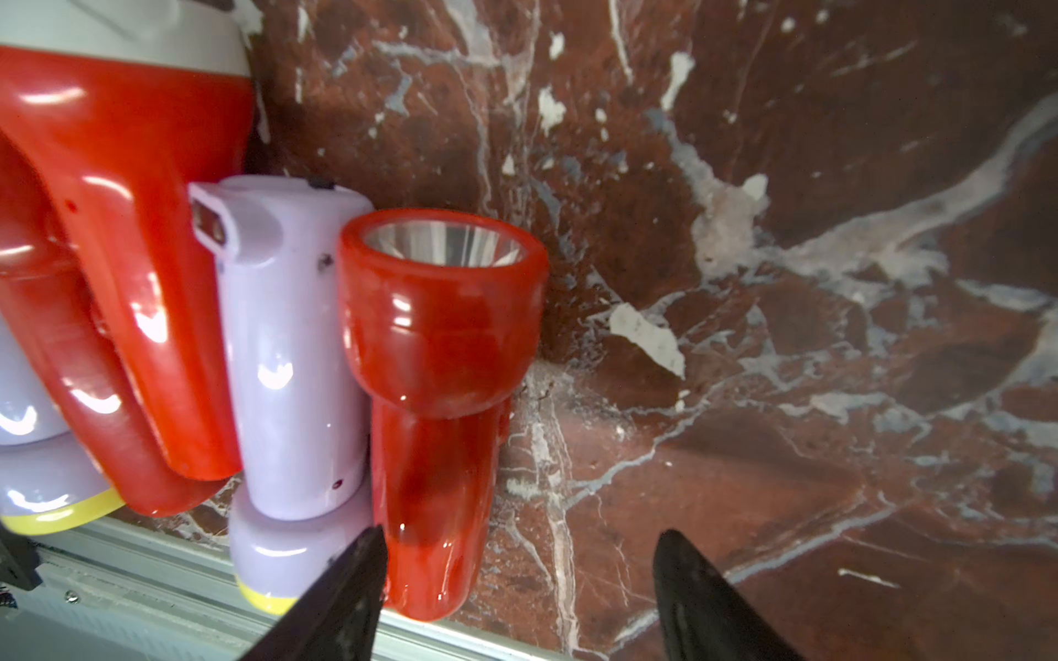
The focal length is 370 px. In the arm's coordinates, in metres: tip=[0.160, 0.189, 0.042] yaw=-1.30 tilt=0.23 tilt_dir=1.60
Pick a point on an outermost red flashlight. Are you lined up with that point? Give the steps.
Outermost red flashlight: pixel (442, 344)
Spot straight below the gripper: (542, 446)
Error right in the image ~ -0.014 m
Error up in the image ~ 0.054 m
Image right, in the arm's axes = (cos(yaw), sin(yaw)) = (cos(-1.30), sin(-1.30)) = (0.267, -0.964)
Image up, in the arm's axes = (-sin(yaw), cos(yaw)) = (0.964, 0.267)
Move = error right * image right + error up * image up = -0.014 * (0.267, -0.964) + 0.054 * (0.964, 0.267) = (0.048, 0.028) m
Goal = tip + move = (0.160, 0.189) + (0.048, 0.028) = (0.208, 0.217) m
Length of the move = sqrt(0.048**2 + 0.028**2) = 0.056 m
Lined up (within 0.02 m)? 0.056 >= 0.02, so no
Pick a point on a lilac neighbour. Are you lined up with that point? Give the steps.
Lilac neighbour: pixel (291, 356)
Spot straight below the gripper: (542, 446)
Error right in the image ~ -0.059 m
Error up in the image ~ 0.042 m
Image right, in the arm's axes = (cos(yaw), sin(yaw)) = (cos(-1.30), sin(-1.30)) = (0.267, -0.964)
Image up, in the arm's axes = (-sin(yaw), cos(yaw)) = (0.964, 0.267)
Move = error right * image right + error up * image up = -0.059 * (0.267, -0.964) + 0.042 * (0.964, 0.267) = (0.025, 0.068) m
Goal = tip + move = (0.160, 0.189) + (0.025, 0.068) = (0.185, 0.257) m
Length of the move = sqrt(0.025**2 + 0.068**2) = 0.072 m
Lined up (within 0.02 m)? 0.072 >= 0.02, so no
